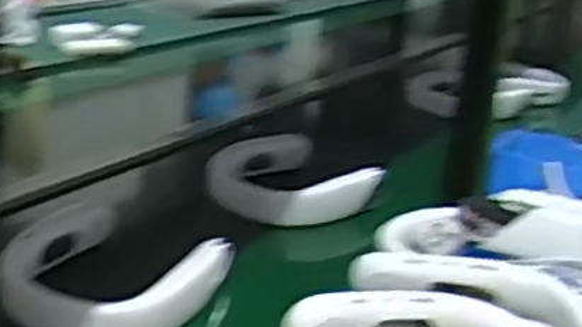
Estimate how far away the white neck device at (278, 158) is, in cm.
113.2
